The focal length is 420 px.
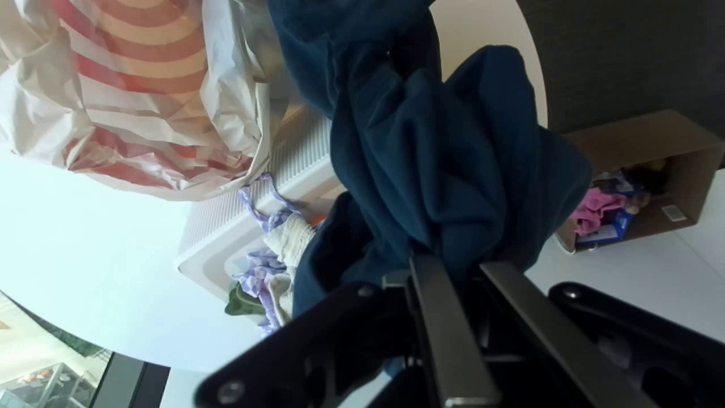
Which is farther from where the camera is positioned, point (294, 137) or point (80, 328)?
point (80, 328)

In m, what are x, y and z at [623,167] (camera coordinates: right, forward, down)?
(0.883, 1.420, -0.132)

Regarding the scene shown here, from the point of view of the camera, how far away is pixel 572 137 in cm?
155.6

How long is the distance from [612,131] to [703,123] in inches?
15.56

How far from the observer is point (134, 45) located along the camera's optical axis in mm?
442

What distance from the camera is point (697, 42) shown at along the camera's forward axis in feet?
4.588

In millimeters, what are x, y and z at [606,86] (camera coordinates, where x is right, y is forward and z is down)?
(859, 1474, -422)

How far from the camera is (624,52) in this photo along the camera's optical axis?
4.580ft

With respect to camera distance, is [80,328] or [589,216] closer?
[80,328]

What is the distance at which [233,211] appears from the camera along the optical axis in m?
0.535

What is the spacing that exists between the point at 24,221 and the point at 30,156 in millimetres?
388

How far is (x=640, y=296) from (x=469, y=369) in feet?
5.345

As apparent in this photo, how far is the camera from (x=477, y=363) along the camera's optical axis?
0.264ft

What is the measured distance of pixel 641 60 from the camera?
4.657ft

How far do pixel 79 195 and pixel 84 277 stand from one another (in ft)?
0.649

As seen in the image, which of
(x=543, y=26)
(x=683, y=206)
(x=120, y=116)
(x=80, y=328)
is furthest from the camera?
(x=683, y=206)

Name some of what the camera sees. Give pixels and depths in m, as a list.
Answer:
- cardboard box (645, 134): 1.487 m

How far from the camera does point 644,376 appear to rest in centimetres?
9.7
